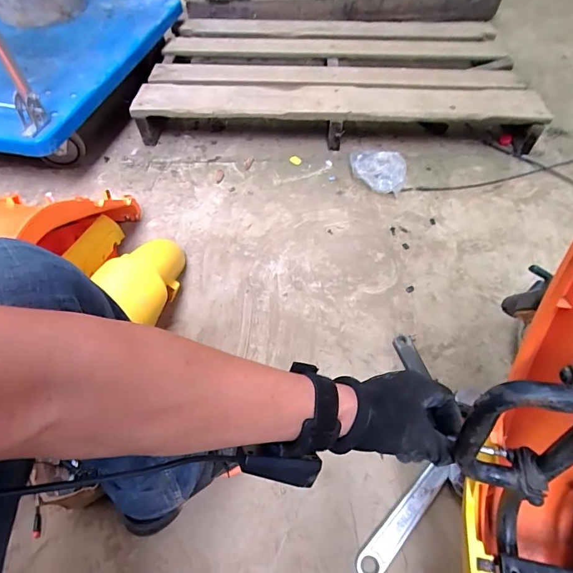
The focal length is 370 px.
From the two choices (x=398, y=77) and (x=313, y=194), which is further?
(x=398, y=77)

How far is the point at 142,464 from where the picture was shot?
0.42 meters

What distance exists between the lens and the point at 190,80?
1079mm

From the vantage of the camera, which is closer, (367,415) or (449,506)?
(367,415)

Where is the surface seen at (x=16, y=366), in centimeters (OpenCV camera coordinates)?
(-13.3, 3.9, 18.3)

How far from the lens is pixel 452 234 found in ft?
2.93

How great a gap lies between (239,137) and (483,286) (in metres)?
0.78

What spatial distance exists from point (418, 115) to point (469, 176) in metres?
0.21

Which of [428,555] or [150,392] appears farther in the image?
[428,555]

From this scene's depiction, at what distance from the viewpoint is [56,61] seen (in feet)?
3.42

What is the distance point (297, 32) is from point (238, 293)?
964 mm

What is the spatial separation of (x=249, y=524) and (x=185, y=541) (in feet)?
0.32

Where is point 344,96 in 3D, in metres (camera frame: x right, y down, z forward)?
(0.160, -0.527, 1.034)

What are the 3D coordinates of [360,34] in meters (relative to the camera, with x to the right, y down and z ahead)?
(0.245, -0.834, 1.237)

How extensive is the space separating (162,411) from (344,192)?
0.85 m

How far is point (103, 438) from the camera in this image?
0.705 feet

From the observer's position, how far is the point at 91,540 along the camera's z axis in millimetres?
554

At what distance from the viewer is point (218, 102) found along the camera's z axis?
3.312ft

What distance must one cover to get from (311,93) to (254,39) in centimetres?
43.5

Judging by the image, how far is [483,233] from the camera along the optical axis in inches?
35.29

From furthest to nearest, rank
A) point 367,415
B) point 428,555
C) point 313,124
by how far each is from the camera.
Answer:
1. point 313,124
2. point 428,555
3. point 367,415

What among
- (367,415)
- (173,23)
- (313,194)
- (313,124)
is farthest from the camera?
(173,23)

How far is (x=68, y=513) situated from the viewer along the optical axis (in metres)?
0.57
